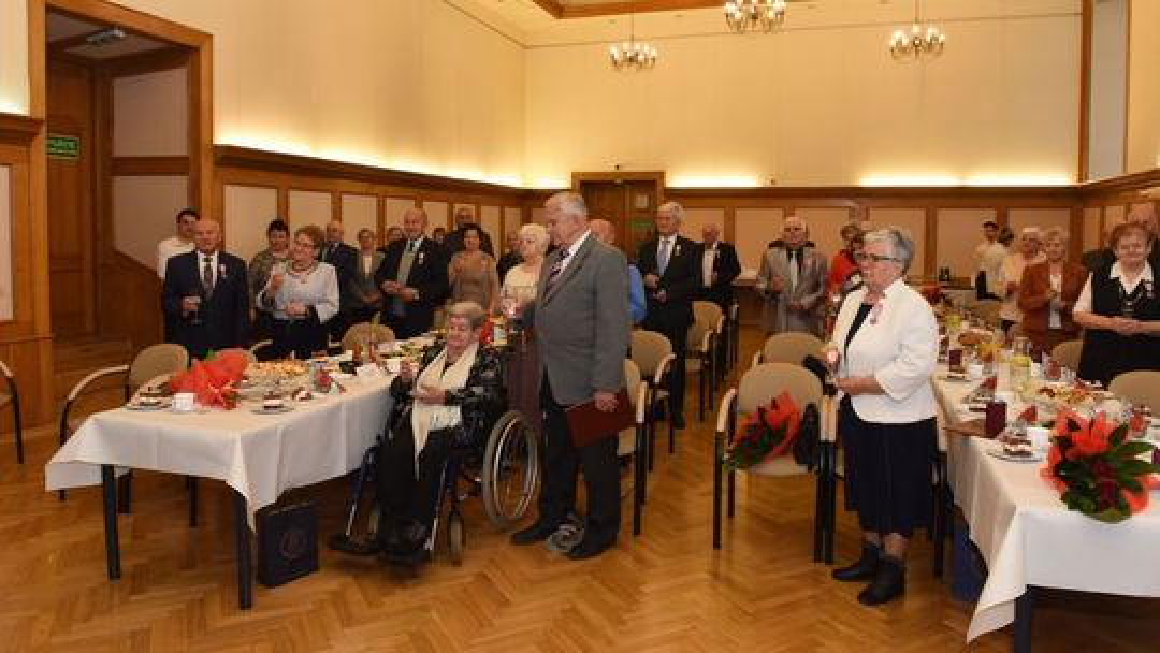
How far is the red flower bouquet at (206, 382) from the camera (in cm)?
417.2
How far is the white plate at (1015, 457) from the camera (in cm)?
335.5
